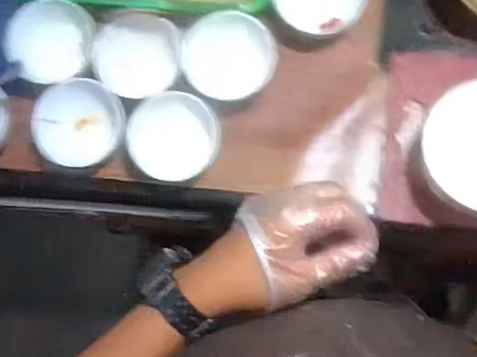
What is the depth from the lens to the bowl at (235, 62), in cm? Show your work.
Edge pixels: (180, 55), (279, 55)
Real size across the view ≈ 10.7 cm
Size in the image = 279 − 180 = 99 px
Focal length ≈ 540 px
Depth = focal length × real size / size in the image = 540 × 10.7 / 99 = 58.4 cm
